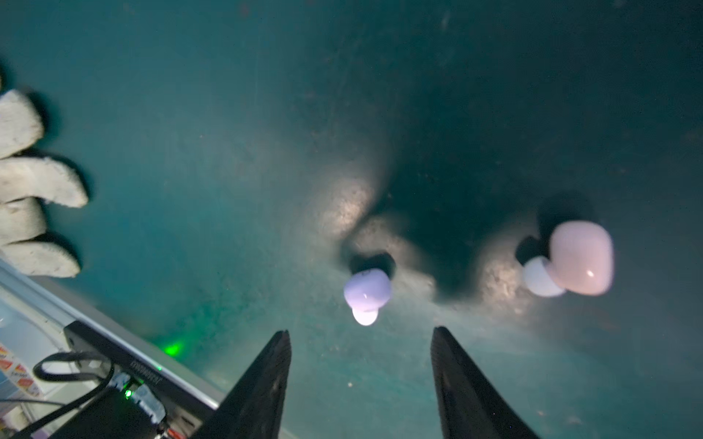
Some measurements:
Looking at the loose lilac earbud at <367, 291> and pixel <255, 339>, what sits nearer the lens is the loose lilac earbud at <367, 291>.
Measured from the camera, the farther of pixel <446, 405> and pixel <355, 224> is pixel <355, 224>.
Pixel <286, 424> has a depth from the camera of 18.4 cm.
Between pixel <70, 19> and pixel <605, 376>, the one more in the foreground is pixel <605, 376>.
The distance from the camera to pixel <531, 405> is 11.0 cm.
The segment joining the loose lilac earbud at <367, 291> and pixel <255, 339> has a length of 10.3 cm.
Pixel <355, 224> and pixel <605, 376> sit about 11.2 cm from each other.
